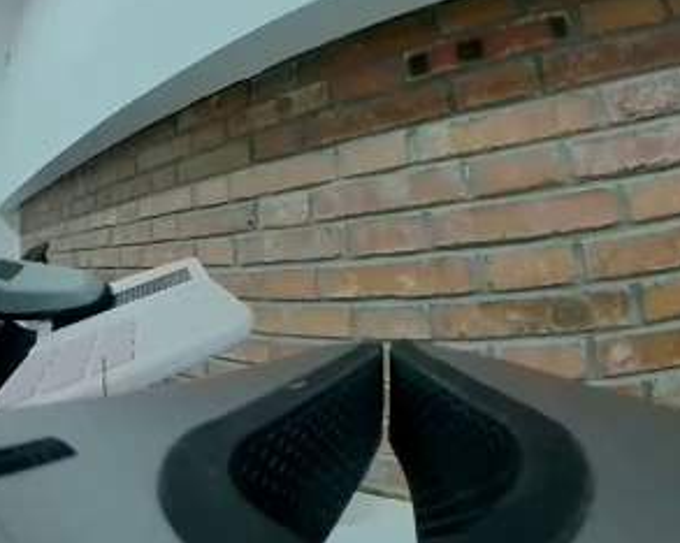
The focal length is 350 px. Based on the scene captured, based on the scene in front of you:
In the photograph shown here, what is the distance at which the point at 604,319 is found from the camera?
0.34 m

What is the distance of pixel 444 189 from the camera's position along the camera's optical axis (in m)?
0.42

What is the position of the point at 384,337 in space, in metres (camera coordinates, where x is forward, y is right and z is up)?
(0.499, 0.060, -0.093)

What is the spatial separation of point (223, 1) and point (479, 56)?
1.248ft

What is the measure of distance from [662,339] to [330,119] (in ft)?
1.75

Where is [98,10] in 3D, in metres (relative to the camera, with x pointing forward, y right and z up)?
(0.670, -0.667, 0.617)

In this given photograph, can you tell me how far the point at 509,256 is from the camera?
0.39 metres

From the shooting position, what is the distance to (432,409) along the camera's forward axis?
9.6cm

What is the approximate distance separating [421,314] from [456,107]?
10.89 inches

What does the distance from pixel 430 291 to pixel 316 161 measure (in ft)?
0.85

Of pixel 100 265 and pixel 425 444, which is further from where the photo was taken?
pixel 100 265

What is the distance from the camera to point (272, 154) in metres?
0.57

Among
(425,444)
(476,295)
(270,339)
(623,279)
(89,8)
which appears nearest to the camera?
(425,444)

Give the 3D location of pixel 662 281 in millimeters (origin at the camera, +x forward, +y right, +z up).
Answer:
(301, 350, -35)

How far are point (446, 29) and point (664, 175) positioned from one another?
1.111 feet

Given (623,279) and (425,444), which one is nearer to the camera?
(425,444)

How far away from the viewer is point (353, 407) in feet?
0.34

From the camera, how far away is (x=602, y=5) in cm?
26.8

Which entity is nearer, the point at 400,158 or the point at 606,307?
the point at 606,307

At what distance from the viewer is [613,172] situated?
0.31 meters

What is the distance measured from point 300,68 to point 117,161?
68.7 centimetres

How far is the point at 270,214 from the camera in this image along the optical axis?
1.938ft

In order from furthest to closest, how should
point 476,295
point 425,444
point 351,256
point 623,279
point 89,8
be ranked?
point 89,8 > point 351,256 > point 476,295 > point 623,279 > point 425,444
